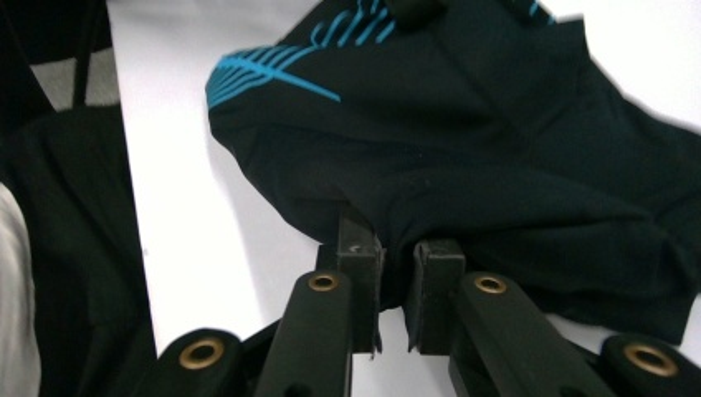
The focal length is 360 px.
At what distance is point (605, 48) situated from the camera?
8.89 inches

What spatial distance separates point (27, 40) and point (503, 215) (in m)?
1.397

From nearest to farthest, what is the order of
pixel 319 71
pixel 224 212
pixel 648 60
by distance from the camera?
pixel 319 71 → pixel 224 212 → pixel 648 60

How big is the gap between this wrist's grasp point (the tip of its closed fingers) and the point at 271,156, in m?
0.056

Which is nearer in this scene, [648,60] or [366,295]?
[366,295]

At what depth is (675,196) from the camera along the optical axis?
11.9 centimetres

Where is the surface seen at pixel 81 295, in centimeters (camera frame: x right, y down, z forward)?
(-18.8, 6.8, 25.0)

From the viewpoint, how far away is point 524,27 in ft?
0.461

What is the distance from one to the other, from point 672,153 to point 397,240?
0.391 ft

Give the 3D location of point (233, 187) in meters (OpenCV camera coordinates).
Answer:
(-0.061, -0.005, 0.188)

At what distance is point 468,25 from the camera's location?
0.463 ft

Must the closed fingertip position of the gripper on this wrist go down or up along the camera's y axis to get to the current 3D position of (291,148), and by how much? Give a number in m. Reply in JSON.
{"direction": "up", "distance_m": 0.026}

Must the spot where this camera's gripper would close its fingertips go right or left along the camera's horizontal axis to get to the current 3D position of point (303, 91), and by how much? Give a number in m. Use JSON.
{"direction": "left", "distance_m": 0.028}

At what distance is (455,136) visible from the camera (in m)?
0.132

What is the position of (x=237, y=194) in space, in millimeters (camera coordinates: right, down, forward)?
(-58, -2, 186)

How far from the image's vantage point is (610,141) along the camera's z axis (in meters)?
0.134

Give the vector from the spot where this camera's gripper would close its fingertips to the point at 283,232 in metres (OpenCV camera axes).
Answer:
(-0.041, 0.010, 0.060)

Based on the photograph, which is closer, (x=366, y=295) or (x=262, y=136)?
(x=366, y=295)

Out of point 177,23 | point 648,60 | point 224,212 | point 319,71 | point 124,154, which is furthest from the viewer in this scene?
point 124,154

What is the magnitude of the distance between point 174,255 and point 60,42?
1239 millimetres

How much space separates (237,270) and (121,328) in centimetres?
14.3

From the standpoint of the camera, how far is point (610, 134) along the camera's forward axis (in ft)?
0.440

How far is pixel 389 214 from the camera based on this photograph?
0.085 metres

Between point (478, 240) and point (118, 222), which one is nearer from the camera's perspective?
point (478, 240)

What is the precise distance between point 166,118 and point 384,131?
0.506ft

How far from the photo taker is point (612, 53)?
22.3cm

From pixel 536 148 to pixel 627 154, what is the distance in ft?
0.099
